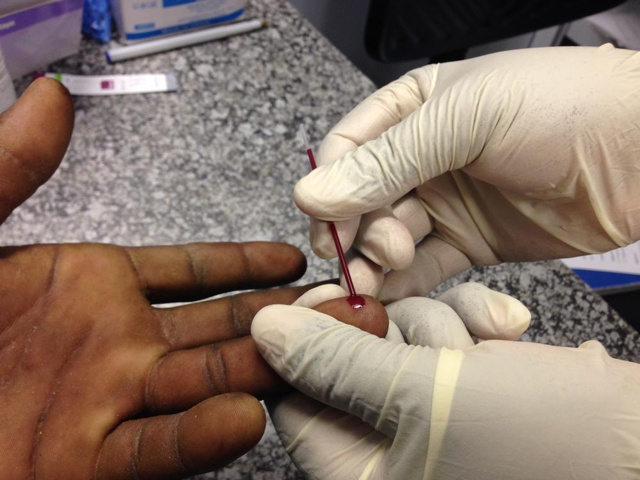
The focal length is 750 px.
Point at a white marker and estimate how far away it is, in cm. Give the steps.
Pixel: (182, 40)
Edges: (107, 57), (267, 22)
Size in the image = √((267 − 107)² + (57 − 22)²) = 164 px
Actual size ≈ 13.5 cm
Distance = focal length × actual size / size in the image = 750 × 13.5 / 164 = 61.7 cm
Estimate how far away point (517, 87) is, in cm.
39.5
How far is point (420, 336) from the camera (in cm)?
39.7
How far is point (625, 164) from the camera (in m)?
0.40
